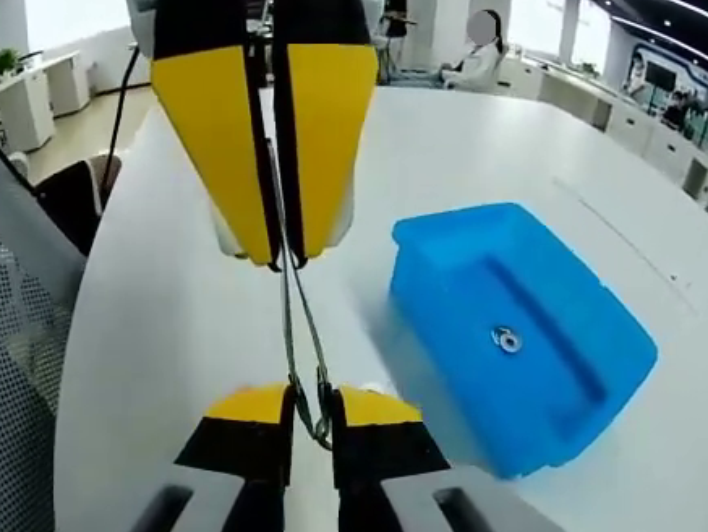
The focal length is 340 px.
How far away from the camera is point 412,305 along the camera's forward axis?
0.211m

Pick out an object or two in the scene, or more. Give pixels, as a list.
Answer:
- tweezers [298,325]

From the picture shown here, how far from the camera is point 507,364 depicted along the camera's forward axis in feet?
0.654

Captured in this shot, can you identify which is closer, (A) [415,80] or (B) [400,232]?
(B) [400,232]

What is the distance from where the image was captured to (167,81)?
0.055 meters

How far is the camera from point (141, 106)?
265.1cm

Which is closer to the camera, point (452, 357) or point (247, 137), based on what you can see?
point (247, 137)

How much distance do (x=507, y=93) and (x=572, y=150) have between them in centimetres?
290.5

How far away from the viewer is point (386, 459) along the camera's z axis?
7.0 centimetres

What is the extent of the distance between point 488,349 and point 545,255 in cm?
12.2

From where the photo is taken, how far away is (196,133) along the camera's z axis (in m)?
0.058

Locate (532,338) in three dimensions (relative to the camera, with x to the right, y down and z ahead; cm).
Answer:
(12.7, 5.3, 21.6)

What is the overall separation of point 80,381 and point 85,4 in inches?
183.95

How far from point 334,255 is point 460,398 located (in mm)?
140

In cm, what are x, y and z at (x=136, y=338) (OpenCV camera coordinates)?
(-13.3, 4.9, 17.9)

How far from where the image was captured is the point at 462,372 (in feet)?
0.565

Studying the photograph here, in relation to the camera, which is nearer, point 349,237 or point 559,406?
point 559,406

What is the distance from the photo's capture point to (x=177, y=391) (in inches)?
6.33
